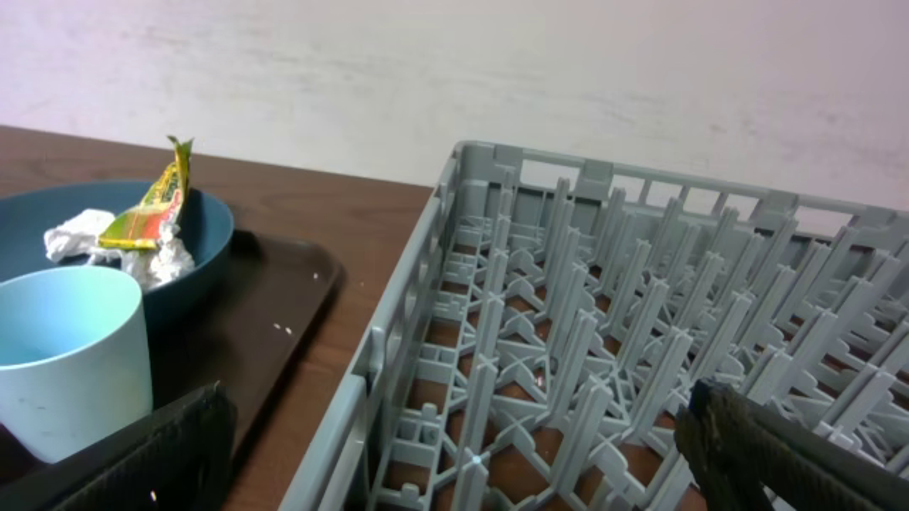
Question: Scanning the photo from top to bottom, which of the snack wrapper at column 134, row 232 or the light blue cup at column 46, row 334 would you reach first?
A. the light blue cup B. the snack wrapper
Answer: B

Question: Suppose a camera move to centre the light blue cup at column 46, row 334 is too large. Which side of centre will the light blue cup at column 46, row 334 end up on, right or left?
A. left B. right
Answer: B

Question: Suppose a fan blew on the snack wrapper at column 134, row 232 from the side that faces the centre of the picture. Which way would it get pushed, left or right?
A. right B. left
Answer: B

Question: If the right half of the photo were blacked out, could you still see the light blue cup at column 46, row 334?
A. no B. yes
Answer: B

